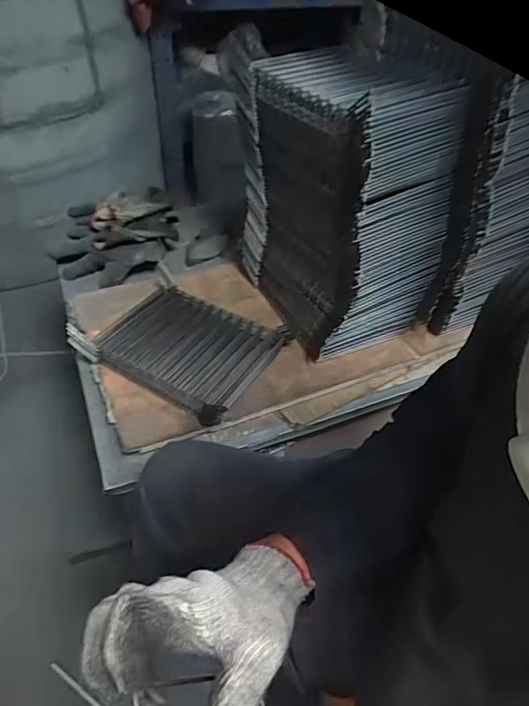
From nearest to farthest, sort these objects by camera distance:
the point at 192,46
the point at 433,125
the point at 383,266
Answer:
the point at 433,125 → the point at 383,266 → the point at 192,46

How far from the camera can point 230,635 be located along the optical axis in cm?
33.9

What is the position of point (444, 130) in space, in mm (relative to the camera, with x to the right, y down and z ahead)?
(244, -302, 682)

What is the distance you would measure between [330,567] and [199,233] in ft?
2.639

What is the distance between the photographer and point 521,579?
283 millimetres

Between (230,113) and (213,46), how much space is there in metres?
0.670

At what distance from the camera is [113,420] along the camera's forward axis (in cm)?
72.9

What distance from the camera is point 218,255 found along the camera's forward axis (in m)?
1.063

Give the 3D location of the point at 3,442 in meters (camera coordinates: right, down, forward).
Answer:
(-0.605, 0.208, 1.163)

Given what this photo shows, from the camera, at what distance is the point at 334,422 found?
30.69 inches

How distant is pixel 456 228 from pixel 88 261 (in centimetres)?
66.6

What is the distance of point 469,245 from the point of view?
2.629 ft

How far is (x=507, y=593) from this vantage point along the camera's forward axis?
29.1 centimetres

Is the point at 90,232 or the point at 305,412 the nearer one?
the point at 305,412

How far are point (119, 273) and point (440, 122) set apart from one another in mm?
608

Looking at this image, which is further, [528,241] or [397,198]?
[528,241]

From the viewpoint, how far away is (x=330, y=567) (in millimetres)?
425

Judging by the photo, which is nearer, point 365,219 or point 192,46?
point 365,219

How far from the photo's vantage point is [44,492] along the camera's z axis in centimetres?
120.0

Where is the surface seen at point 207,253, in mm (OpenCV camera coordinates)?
(-119, -210, 1058)

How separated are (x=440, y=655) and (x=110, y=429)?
52.7 centimetres

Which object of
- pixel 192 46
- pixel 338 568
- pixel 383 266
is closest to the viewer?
pixel 338 568

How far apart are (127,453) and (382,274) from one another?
0.460 metres
